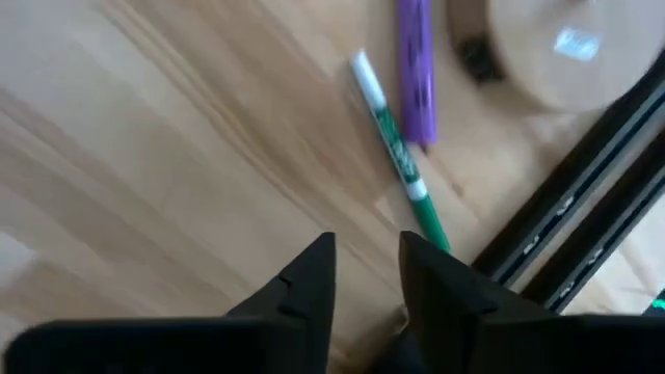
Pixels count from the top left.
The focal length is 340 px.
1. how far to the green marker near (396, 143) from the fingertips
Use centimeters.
10.2
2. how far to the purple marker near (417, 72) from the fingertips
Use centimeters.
11.7
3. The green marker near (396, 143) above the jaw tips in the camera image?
yes
